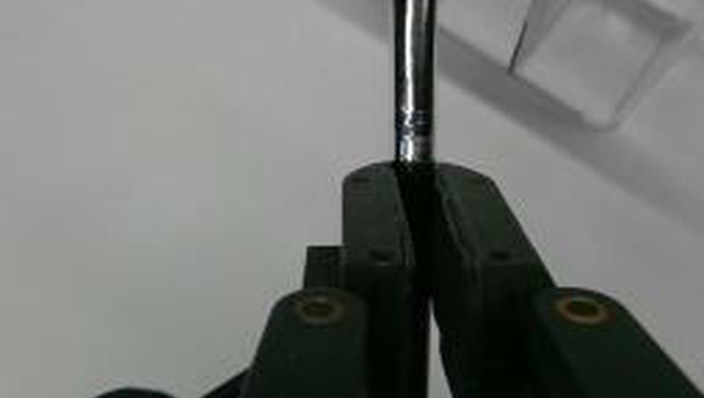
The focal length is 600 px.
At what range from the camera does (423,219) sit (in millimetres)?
87

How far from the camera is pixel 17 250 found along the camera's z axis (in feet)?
0.713

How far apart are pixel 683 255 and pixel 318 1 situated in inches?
6.36

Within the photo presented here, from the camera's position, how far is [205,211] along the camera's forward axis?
0.215 m

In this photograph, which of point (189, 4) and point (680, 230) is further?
point (189, 4)

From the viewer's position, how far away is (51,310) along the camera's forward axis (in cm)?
21.0

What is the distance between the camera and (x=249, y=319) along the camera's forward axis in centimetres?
20.3

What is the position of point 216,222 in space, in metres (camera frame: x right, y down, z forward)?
(-0.048, 0.008, 0.214)

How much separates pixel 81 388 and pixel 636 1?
0.204 metres

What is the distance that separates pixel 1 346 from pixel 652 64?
0.745ft

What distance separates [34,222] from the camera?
0.720 ft

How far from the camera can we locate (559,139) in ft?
0.694

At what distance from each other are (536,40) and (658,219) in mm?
73

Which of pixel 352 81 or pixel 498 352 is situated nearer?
pixel 498 352

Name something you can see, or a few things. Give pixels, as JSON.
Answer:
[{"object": "slim black brush", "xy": [412, 12]}]

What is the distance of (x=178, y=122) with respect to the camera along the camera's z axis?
22.6 cm

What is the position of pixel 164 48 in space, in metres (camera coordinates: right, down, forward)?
(-0.074, -0.060, 0.236)
